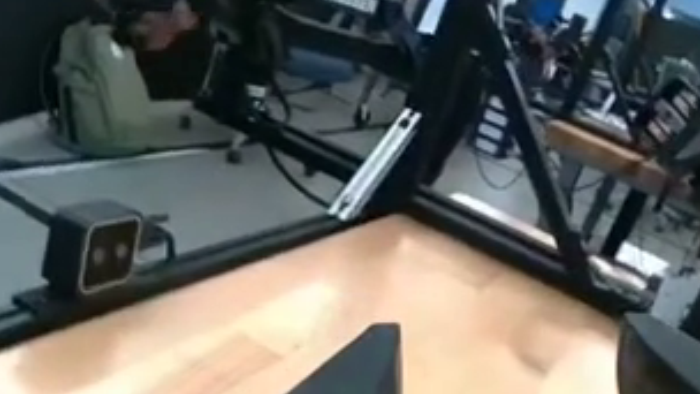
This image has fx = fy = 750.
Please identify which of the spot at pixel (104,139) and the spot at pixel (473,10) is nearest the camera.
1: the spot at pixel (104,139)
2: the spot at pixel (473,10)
2

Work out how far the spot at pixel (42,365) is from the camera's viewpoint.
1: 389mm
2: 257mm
1

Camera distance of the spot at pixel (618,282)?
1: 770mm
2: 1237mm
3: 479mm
1

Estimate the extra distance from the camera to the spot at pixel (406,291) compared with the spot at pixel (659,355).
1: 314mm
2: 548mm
2

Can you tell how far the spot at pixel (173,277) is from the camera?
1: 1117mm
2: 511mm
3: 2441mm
2

